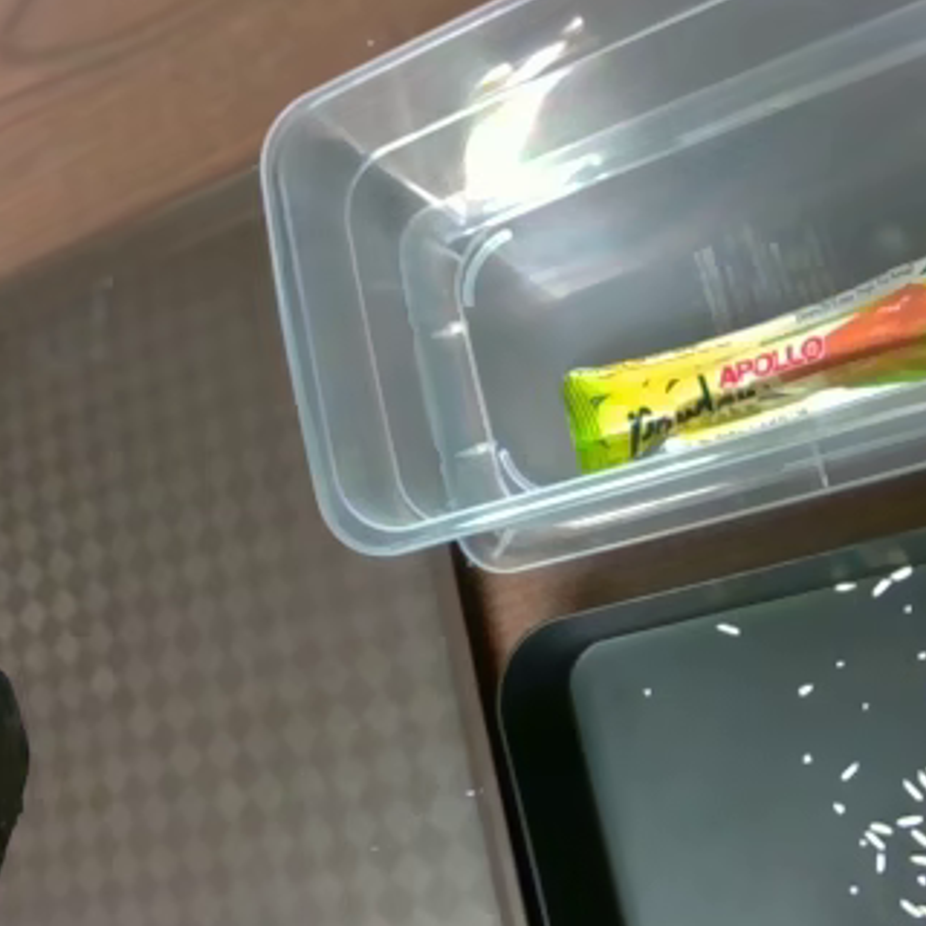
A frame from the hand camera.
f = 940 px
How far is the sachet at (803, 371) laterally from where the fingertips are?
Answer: 98mm to the right.
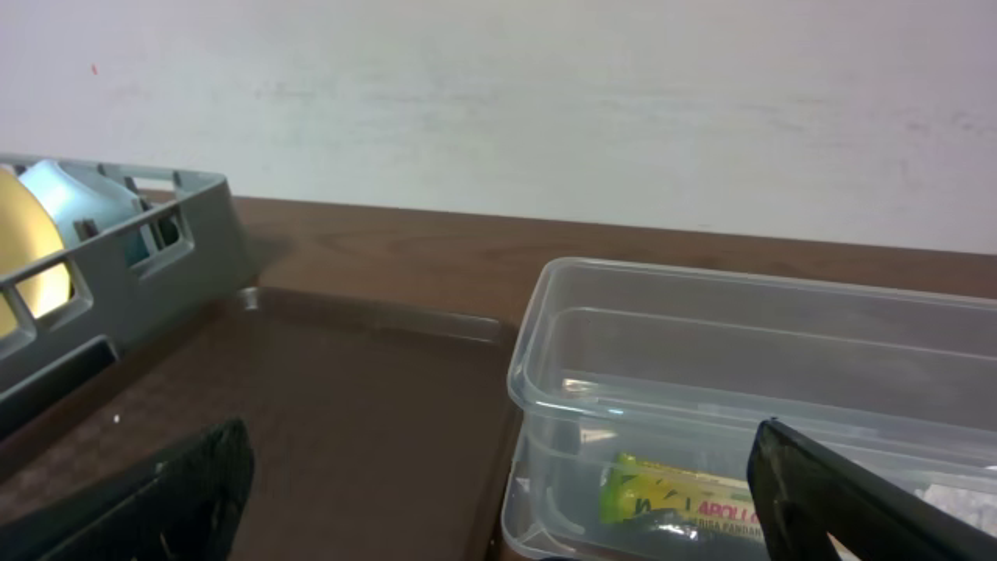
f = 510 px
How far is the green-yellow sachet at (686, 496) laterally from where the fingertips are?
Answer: 100mm to the right.
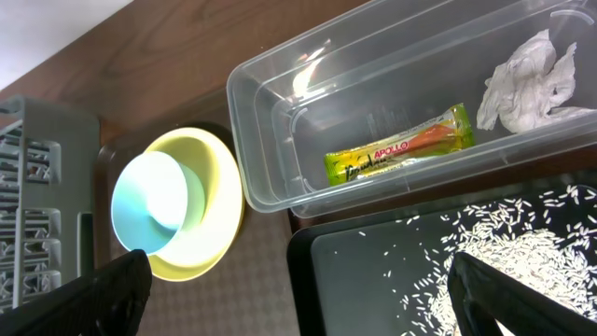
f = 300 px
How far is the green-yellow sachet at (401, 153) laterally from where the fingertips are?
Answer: 97mm to the right.
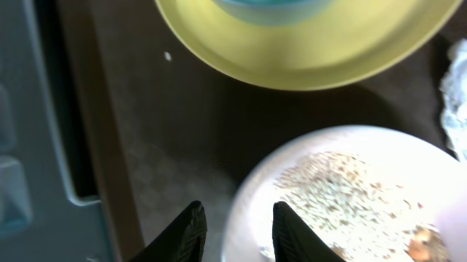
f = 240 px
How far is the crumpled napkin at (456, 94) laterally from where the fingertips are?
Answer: 119mm to the right.
